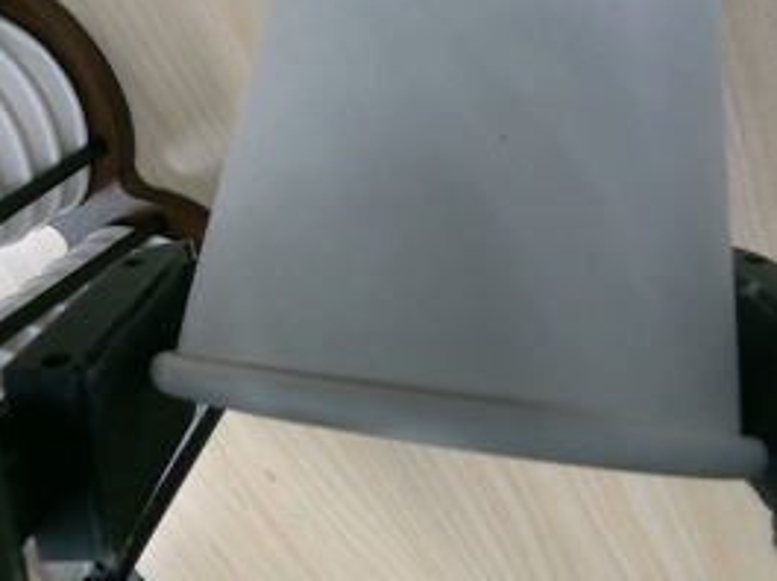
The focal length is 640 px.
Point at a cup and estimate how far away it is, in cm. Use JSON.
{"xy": [479, 171], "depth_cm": 6.3}
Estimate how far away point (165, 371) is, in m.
0.07
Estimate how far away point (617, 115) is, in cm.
6.4
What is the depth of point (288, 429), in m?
0.31
